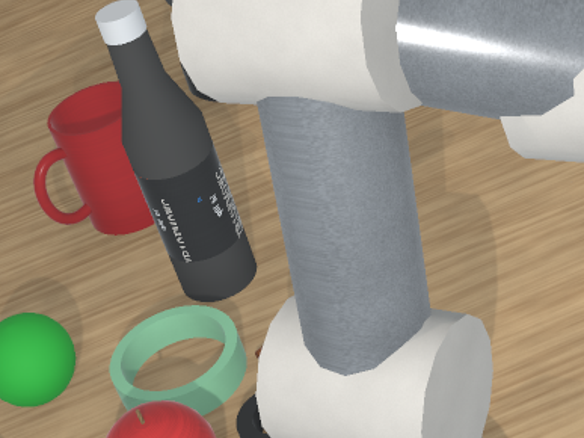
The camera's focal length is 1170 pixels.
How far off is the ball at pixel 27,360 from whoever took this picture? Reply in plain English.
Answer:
It's roughly 787 mm from the lens.
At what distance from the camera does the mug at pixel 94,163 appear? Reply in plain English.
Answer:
Maybe 932 mm.
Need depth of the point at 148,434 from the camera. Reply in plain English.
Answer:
It's roughly 680 mm from the lens.
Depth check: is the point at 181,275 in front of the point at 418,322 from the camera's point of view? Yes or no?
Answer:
No
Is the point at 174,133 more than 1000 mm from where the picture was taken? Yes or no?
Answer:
No
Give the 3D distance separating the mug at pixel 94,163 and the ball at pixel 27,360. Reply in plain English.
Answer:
About 203 mm, straight-line.
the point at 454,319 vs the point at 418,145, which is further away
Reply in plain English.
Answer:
the point at 418,145
